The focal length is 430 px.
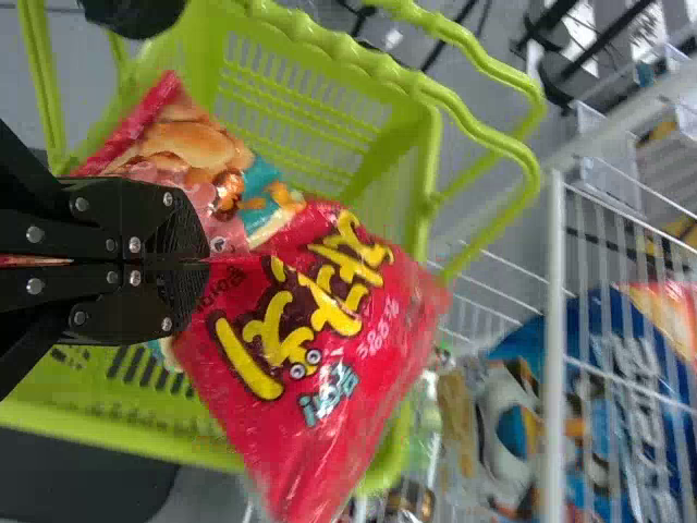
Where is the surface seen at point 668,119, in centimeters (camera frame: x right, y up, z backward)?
(146.4, 65.2, -197.7)

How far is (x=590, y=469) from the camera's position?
387mm

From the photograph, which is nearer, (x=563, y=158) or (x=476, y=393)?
(x=563, y=158)

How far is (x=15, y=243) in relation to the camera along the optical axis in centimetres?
9.4

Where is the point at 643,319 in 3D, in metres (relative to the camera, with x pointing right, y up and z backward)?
(0.281, -0.059, -0.412)

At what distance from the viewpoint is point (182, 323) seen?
15.6 cm

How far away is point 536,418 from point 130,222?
0.441m

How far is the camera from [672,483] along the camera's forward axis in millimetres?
362

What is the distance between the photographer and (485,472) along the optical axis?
0.467 meters

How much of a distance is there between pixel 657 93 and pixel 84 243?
36.8cm

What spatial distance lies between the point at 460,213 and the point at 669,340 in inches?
53.06

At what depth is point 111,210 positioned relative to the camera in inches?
4.78

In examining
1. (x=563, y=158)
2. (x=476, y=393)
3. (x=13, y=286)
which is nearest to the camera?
(x=13, y=286)

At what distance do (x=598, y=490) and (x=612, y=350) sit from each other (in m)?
0.127

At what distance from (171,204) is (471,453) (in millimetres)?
462

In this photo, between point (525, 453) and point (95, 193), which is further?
point (525, 453)

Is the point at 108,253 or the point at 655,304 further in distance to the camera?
the point at 655,304

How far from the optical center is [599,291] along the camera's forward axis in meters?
0.440

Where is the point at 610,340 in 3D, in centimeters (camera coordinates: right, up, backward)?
(24.9, -7.9, -41.3)

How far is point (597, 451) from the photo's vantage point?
389 mm

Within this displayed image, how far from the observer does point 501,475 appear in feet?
1.472

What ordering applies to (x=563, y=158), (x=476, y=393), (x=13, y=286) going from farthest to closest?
(x=476, y=393), (x=563, y=158), (x=13, y=286)
